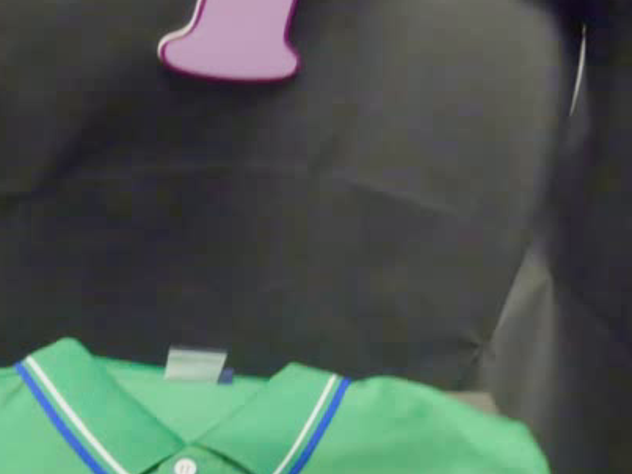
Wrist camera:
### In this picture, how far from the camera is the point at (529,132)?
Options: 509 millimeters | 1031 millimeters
509 millimeters

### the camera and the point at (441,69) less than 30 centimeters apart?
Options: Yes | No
No

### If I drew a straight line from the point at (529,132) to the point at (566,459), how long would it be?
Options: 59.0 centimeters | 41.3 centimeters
41.3 centimeters

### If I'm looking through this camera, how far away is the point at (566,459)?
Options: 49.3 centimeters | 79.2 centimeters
49.3 centimeters

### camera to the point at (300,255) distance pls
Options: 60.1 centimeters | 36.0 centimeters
60.1 centimeters

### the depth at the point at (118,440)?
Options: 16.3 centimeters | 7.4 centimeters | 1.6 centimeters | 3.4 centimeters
16.3 centimeters

